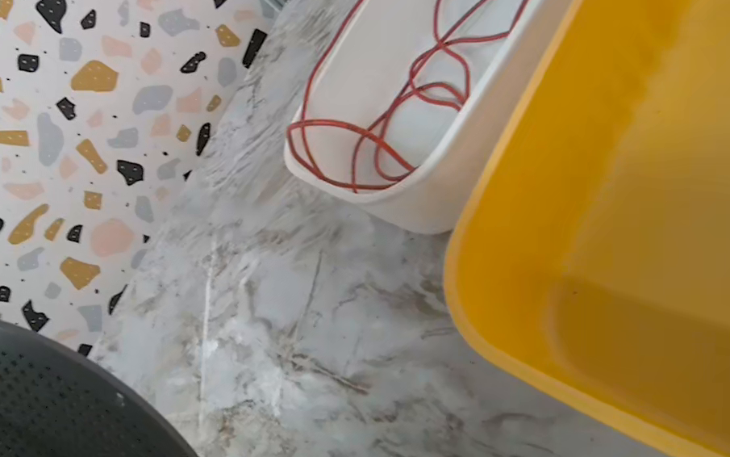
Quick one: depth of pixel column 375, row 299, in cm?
38 cm
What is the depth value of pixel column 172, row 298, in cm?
57 cm
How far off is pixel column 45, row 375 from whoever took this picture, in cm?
16 cm
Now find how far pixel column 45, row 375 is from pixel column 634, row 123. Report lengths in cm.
30 cm
